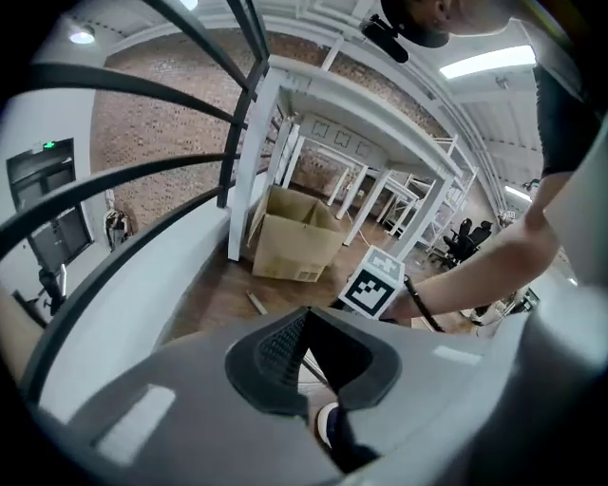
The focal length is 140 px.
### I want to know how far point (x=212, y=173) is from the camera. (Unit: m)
1.855 m or so.

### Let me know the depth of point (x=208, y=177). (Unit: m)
Approximately 1.878 m.

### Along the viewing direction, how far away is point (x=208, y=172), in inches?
Roughly 72.3 in from the viewpoint.

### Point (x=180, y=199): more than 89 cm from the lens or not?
yep

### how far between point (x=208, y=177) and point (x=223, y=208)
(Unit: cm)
roughly 175.4 cm

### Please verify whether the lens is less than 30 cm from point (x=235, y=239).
nope

